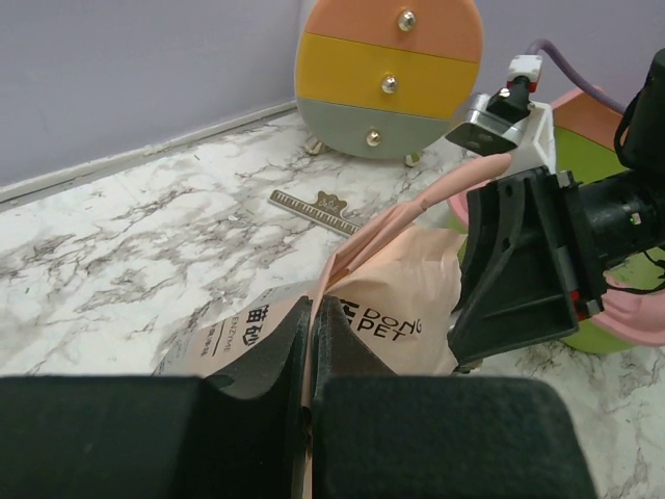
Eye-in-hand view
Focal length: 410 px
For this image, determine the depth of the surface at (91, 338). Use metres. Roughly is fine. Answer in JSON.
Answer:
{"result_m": 0.37}
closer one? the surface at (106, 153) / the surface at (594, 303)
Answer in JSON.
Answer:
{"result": "surface at (594, 303)"}
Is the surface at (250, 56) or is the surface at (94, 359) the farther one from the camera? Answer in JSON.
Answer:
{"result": "surface at (250, 56)"}
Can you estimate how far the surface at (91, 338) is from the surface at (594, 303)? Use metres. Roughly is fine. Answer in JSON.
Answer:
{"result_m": 0.40}
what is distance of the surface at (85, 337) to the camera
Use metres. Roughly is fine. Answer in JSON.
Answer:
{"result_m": 0.37}
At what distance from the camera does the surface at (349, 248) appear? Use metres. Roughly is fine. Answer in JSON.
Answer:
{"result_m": 0.16}
